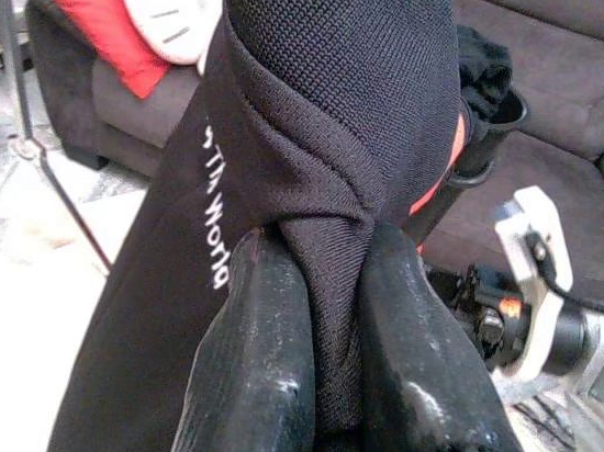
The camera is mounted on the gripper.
So is the surface at (490, 397) further from the camera than 3 cm, would you say? True or false? Answer: true
In the actual world, the surface at (60, 281) is how far from the surface at (396, 101), in centimeters? Reply in plain English. Answer: The surface at (60, 281) and the surface at (396, 101) are 109.5 cm apart.
Give an estimate of the distance between the surface at (349, 76) and the surface at (490, 397). [centimeters] Reply in plain English. Answer: The 3D distance between the surface at (349, 76) and the surface at (490, 397) comes to 5.6 cm.
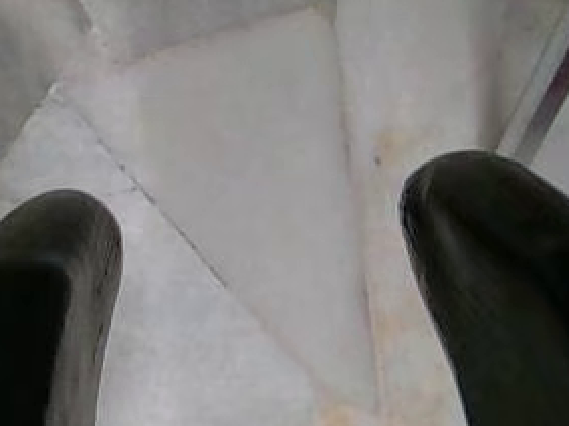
So is the surface at (342, 114) further from the camera than 170 cm, would you say? True or false? Answer: false
In the actual world, the surface at (237, 307) is how far from the surface at (251, 49), in centimeters? Reply in plain English. Answer: The surface at (237, 307) and the surface at (251, 49) are 20.6 cm apart.
Give an estimate of the distance between the surface at (214, 221) and the surface at (392, 65). [centimeters] Reply in plain English. Answer: The 3D distance between the surface at (214, 221) and the surface at (392, 65) comes to 19.2 cm.
